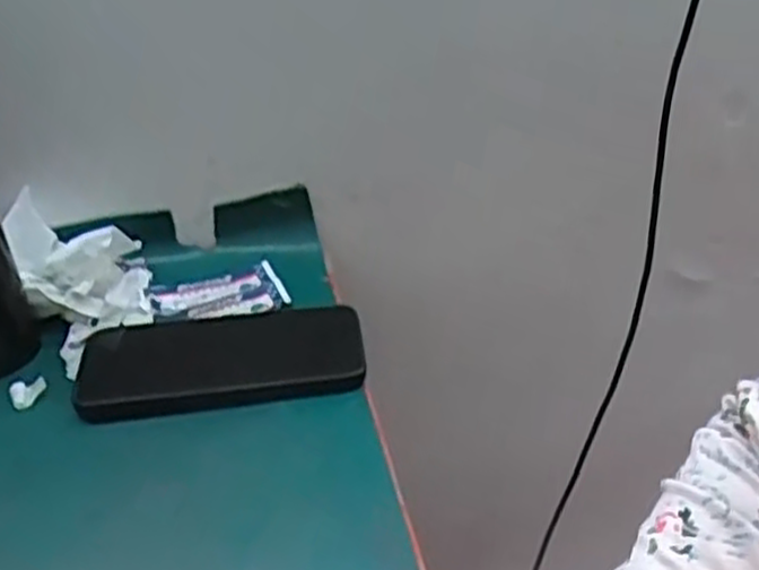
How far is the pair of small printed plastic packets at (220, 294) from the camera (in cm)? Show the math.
Edge pixels: (153, 315), (283, 283)
True size ~ 9.2 cm
Size in pixels = sqrt((283 - 153)**2 + (315 - 283)**2) = 134 px
Focal length ~ 840 px
Distance from the camera = focal length * true size / size in pixels = 840 * 9.2 / 134 = 57.7 cm
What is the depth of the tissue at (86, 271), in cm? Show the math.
Edge pixels: (24, 187), (74, 380)
True size ~ 13.0 cm
Size in pixels = sqrt((74 - 24)**2 + (380 - 187)**2) = 199 px
Distance from the camera = focal length * true size / size in pixels = 840 * 13.0 / 199 = 54.9 cm
